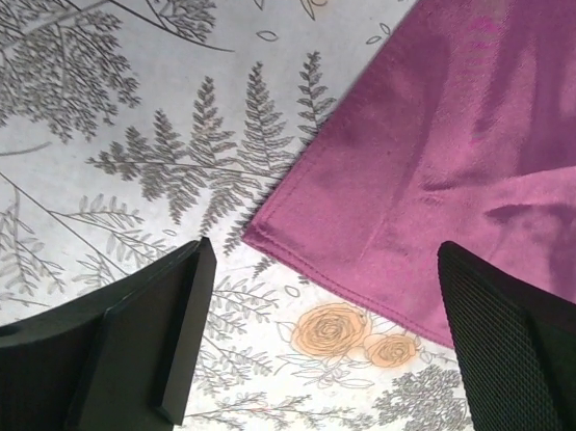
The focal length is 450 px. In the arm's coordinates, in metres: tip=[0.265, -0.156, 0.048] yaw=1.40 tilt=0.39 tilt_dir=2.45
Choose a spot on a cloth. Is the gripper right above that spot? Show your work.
Cloth: pixel (542, 135)
Spot straight below the gripper: (304, 186)
Offset right in the image ≈ 0.101 m
Offset up in the image ≈ 0.015 m
Image right, in the arm's axes = (cos(yaw), sin(yaw)) = (cos(1.40), sin(1.40)) = (0.170, 0.985)
Image up, in the arm's axes = (-sin(yaw), cos(yaw)) = (-0.985, 0.170)
Move = offset right × image right + offset up × image up = 0.101 × (0.170, 0.985) + 0.015 × (-0.985, 0.170) = (0.002, 0.102) m
Target = tip + move = (0.265, -0.156) + (0.002, 0.102) = (0.267, -0.054) m
Distance to move = √(0.002² + 0.102²) = 0.102 m
Lined up (within 0.02 m)? 0.102 ≥ 0.02, so no
